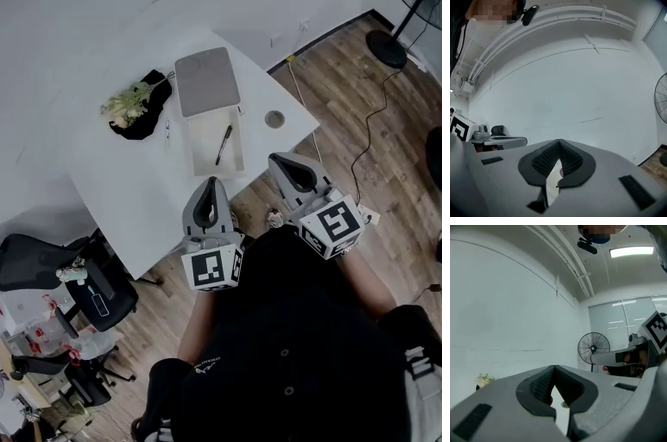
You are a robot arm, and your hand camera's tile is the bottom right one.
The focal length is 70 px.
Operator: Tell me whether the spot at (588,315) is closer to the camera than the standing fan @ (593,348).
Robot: Nope
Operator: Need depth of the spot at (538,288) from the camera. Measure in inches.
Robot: 32.7 in
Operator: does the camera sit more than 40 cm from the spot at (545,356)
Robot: Yep
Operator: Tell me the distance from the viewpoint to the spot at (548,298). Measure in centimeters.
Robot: 100.6 cm
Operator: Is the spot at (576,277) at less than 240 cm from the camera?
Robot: Yep
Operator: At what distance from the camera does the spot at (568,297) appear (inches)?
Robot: 64.8 in
